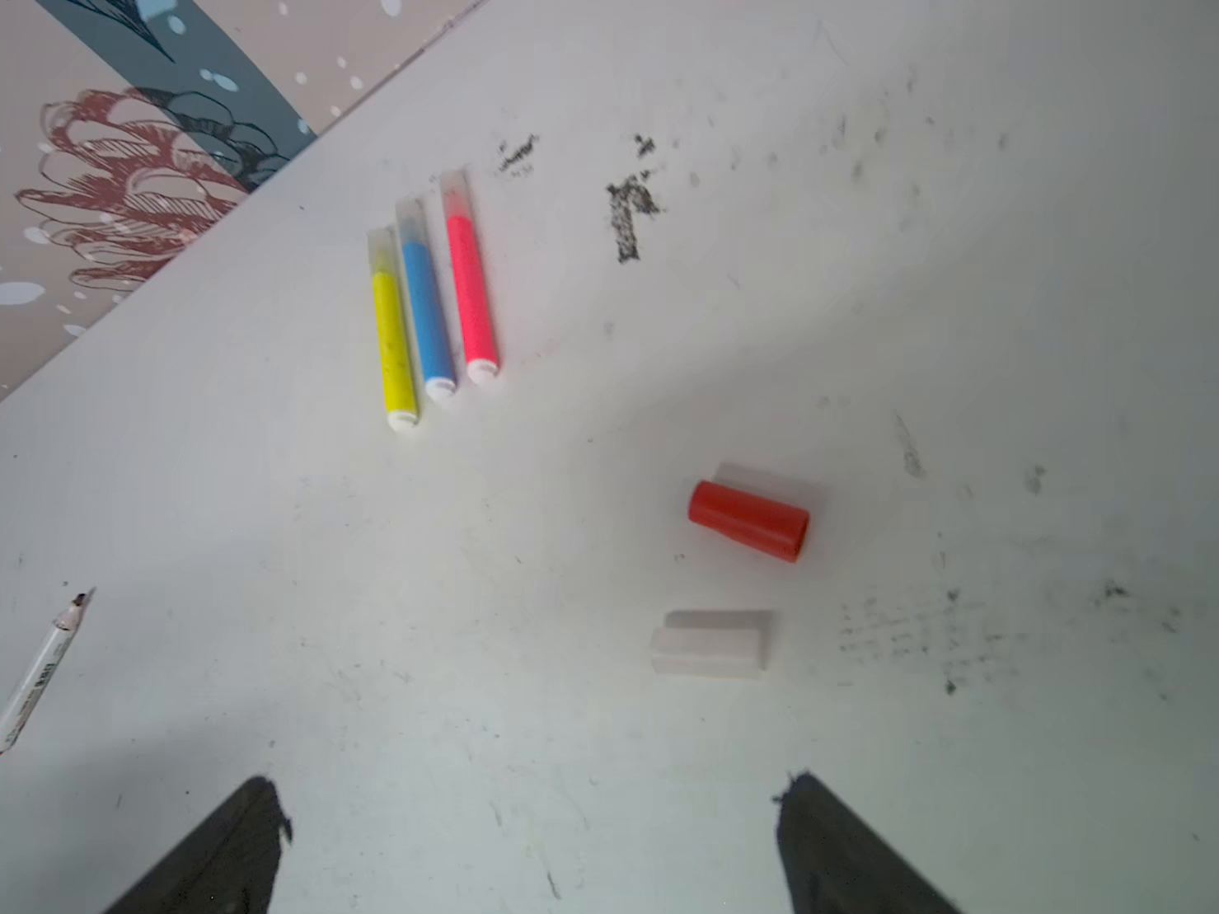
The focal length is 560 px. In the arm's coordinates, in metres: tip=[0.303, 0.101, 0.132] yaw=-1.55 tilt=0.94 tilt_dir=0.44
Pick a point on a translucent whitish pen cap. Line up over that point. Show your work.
Translucent whitish pen cap: pixel (714, 643)
Going straight down, the gripper lands at: (694, 754)
Offset right in the picture ≈ 0.012 m
Offset up in the picture ≈ 0.035 m
Picture right, in the arm's axes = (cos(yaw), sin(yaw)) = (cos(-1.55), sin(-1.55)) = (0.021, -1.000)
Picture up, in the arm's axes = (-sin(yaw), cos(yaw)) = (1.000, 0.021)
Move = offset right · picture right + offset up · picture up = 0.012 · (0.021, -1.000) + 0.035 · (1.000, 0.021) = (0.035, -0.011) m
Target = tip + move = (0.303, 0.101) + (0.035, -0.011) = (0.338, 0.090) m
Distance to move = √(0.035² + (-0.011)²) = 0.037 m
Lined up before moving (within 0.02 m)? 0.037 ≥ 0.02, so no
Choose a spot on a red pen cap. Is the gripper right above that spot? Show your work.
Red pen cap: pixel (748, 521)
Going straight down, the gripper lands at: (694, 754)
Offset right in the picture ≈ 0.030 m
Offset up in the picture ≈ 0.070 m
Picture right, in the arm's axes = (cos(yaw), sin(yaw)) = (cos(-1.55), sin(-1.55)) = (0.021, -1.000)
Picture up, in the arm's axes = (-sin(yaw), cos(yaw)) = (1.000, 0.021)
Move = offset right · picture right + offset up · picture up = 0.030 · (0.021, -1.000) + 0.070 · (1.000, 0.021) = (0.071, -0.029) m
Target = tip + move = (0.303, 0.101) + (0.071, -0.029) = (0.374, 0.072) m
Distance to move = √(0.071² + (-0.029)²) = 0.077 m
Lined up (within 0.02 m)? 0.077 ≥ 0.02, so no
